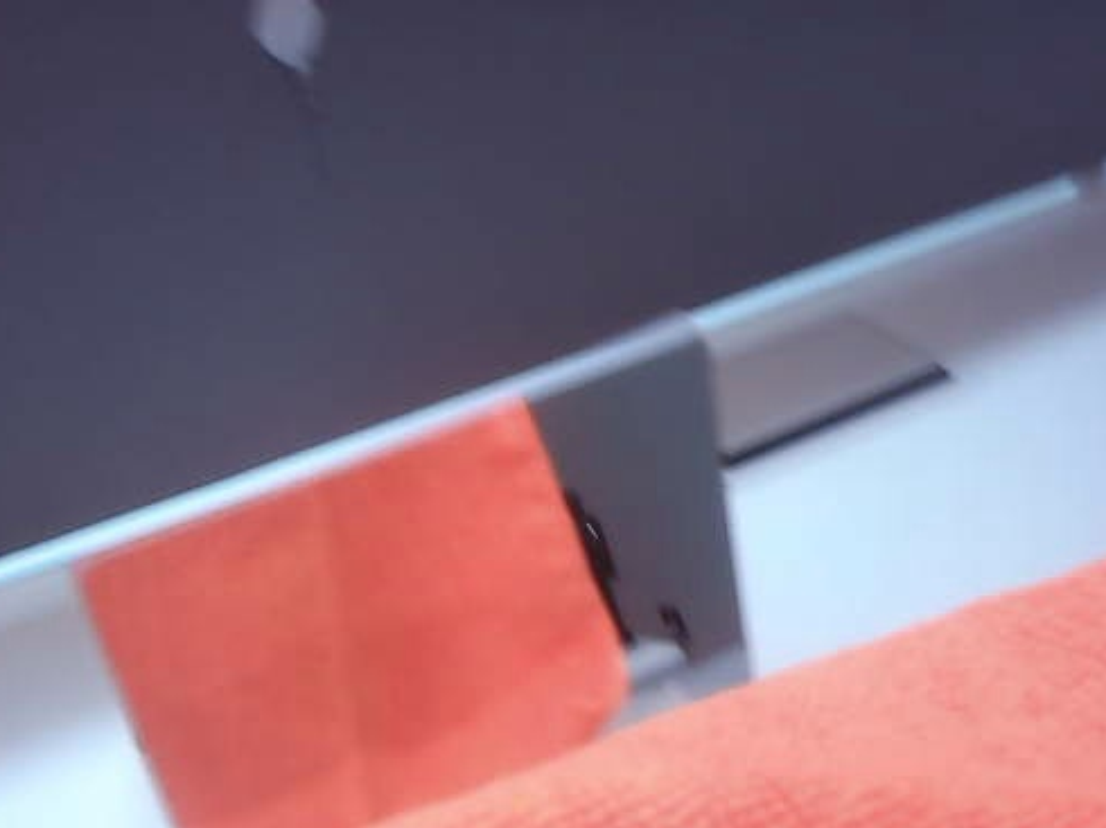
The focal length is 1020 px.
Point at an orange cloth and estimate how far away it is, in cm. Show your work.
Position in the image: (382, 637)
Edges: (141, 735), (585, 563)
Size in pixels = √((585 - 141)² + (735 - 563)²) = 476 px
True size ≈ 13.2 cm
Distance = focal length · true size / size in pixels = 1020 · 13.2 / 476 = 28.3 cm
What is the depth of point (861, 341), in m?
0.699
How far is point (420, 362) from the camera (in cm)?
61.4
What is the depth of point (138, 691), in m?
0.252
